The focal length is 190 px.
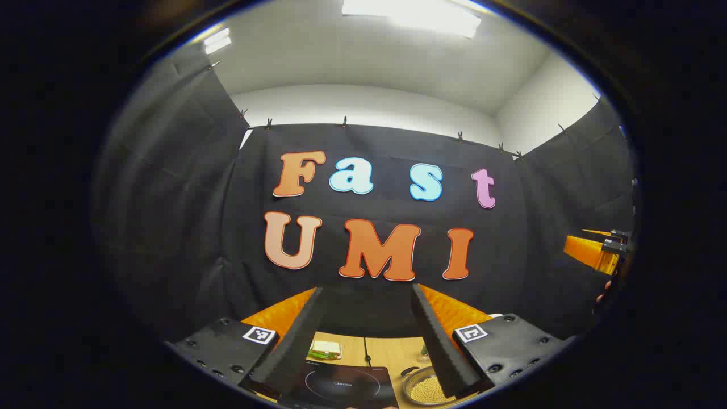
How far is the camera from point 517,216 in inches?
31.36

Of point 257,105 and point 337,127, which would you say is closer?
point 337,127

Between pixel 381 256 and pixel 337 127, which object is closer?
pixel 381 256

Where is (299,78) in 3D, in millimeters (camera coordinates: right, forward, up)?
(-994, 2047, 2298)

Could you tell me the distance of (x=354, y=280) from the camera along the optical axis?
0.771 meters

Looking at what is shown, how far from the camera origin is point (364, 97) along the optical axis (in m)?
2.187

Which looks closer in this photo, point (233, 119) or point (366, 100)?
point (233, 119)

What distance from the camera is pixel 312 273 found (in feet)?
2.564

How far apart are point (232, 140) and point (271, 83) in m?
2.284

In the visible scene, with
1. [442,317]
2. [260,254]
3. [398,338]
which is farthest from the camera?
[260,254]

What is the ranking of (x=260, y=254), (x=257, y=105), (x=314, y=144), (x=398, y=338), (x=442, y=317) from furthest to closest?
1. (x=257, y=105)
2. (x=314, y=144)
3. (x=260, y=254)
4. (x=398, y=338)
5. (x=442, y=317)

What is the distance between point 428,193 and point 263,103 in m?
2.863

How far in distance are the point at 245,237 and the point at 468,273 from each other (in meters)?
1.177

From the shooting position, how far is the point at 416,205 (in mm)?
862

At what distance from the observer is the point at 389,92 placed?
2206 millimetres

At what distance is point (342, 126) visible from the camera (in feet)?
3.697

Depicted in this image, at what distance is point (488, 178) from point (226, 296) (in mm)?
1693

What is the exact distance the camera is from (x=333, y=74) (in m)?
1.988

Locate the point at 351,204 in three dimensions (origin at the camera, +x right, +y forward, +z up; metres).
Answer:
(-0.055, 0.880, 0.011)

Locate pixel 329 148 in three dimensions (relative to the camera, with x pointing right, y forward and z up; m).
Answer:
(-0.203, 1.038, 0.397)

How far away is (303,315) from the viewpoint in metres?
0.094

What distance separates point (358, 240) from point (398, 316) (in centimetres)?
46.7

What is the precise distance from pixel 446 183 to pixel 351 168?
1.711 feet
